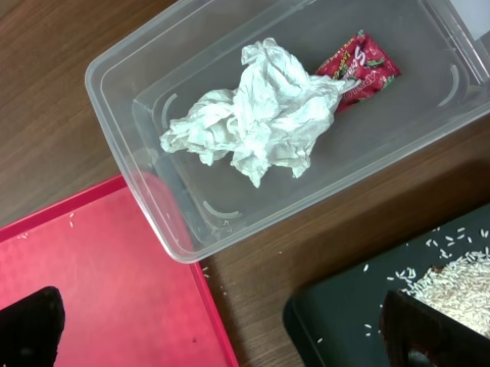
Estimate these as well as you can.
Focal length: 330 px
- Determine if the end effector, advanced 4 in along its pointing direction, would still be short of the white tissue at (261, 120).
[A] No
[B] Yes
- B
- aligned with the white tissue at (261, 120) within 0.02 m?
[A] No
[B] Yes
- A
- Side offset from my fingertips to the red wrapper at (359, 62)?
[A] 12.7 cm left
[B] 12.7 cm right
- B
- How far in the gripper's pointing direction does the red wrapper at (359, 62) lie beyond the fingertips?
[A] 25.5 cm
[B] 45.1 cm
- A
